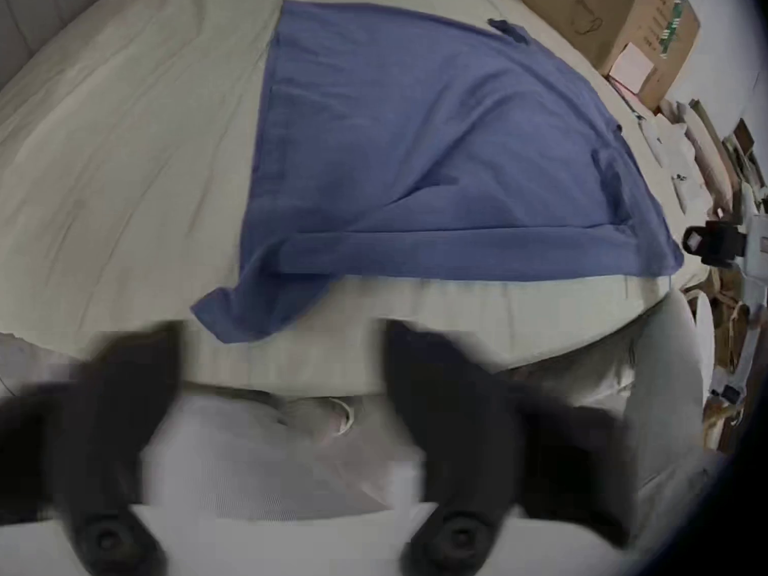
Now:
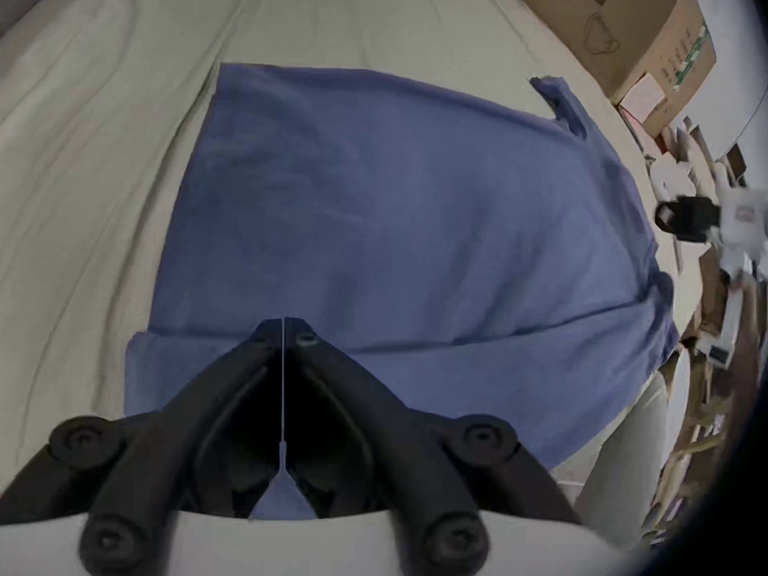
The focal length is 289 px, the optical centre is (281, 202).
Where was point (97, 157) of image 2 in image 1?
[199, 75]
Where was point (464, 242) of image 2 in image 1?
[461, 120]
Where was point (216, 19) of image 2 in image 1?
[268, 5]
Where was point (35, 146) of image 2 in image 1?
[139, 76]
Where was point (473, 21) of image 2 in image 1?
[466, 5]
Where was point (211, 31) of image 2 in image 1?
[267, 12]
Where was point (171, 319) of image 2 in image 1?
[266, 149]
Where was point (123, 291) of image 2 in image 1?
[230, 135]
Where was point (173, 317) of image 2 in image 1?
[268, 148]
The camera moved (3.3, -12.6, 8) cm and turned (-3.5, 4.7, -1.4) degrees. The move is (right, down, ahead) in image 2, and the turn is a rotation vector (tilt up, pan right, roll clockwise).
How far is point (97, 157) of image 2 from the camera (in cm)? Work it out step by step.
Match in image 1: (199, 75)
Lens distortion: too large to triangulate
Estimated depth ≈ 19.7 cm
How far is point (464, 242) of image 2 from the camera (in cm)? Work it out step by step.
Match in image 1: (461, 120)
Lens distortion: too large to triangulate
Estimated depth ≈ 18.5 cm
